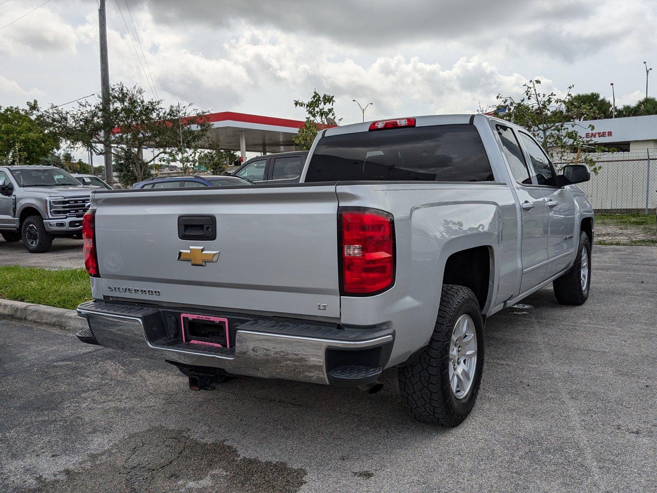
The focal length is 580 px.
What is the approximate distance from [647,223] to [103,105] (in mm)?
19512

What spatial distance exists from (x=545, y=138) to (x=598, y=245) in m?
2.54

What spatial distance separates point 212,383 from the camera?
4.15m

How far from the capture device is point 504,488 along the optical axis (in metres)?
2.74

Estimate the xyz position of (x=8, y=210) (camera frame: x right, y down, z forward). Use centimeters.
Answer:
(-722, -80, 1322)

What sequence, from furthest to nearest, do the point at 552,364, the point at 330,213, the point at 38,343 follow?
1. the point at 38,343
2. the point at 552,364
3. the point at 330,213

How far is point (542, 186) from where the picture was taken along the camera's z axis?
16.6 feet

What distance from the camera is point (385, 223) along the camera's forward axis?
8.95 ft

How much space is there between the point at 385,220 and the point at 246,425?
5.49 ft

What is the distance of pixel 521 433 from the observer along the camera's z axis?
3320mm

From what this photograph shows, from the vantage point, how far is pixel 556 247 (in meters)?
5.32

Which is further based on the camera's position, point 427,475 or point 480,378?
point 480,378

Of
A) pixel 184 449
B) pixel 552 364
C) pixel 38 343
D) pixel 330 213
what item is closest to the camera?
pixel 330 213

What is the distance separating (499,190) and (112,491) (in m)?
3.00

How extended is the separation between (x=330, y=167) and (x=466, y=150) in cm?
117

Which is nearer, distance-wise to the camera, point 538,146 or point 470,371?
point 470,371

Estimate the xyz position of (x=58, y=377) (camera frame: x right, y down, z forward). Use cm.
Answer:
(-211, 102, 458)

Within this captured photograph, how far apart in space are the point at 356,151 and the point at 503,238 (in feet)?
4.88

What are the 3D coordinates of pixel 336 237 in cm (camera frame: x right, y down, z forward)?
(4, -4, 272)

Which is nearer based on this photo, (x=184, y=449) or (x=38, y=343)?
(x=184, y=449)

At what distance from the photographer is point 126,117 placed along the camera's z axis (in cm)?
2323

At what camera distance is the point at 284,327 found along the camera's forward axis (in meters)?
2.87

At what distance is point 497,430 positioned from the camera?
133 inches
